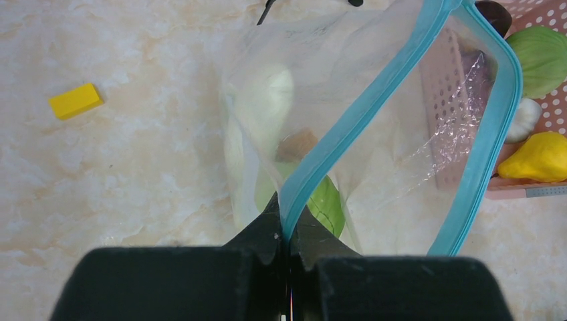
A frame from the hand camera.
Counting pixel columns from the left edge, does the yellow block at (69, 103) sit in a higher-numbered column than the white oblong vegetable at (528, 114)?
no
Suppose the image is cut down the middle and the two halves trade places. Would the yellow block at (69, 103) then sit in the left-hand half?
no
